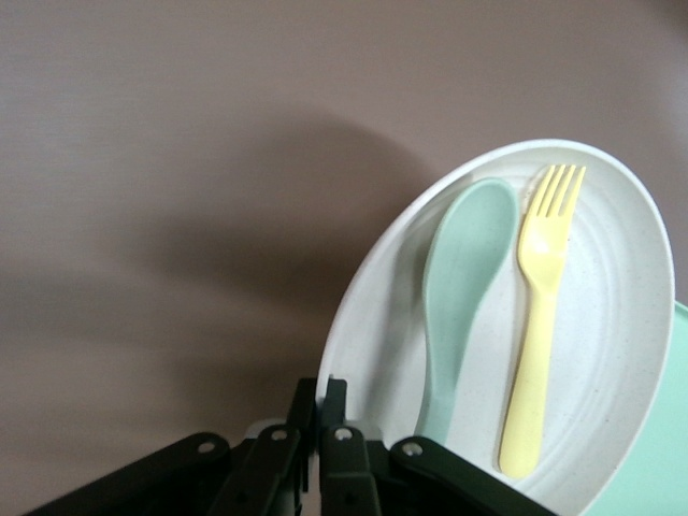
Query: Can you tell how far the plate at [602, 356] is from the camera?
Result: approximately 9.2 inches
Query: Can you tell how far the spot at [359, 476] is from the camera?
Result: approximately 3.7 inches
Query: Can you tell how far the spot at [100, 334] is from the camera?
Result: approximately 7.9 inches
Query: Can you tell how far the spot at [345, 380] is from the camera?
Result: approximately 6.7 inches
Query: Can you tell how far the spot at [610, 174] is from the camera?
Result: approximately 7.5 inches
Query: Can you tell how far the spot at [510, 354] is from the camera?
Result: approximately 8.6 inches
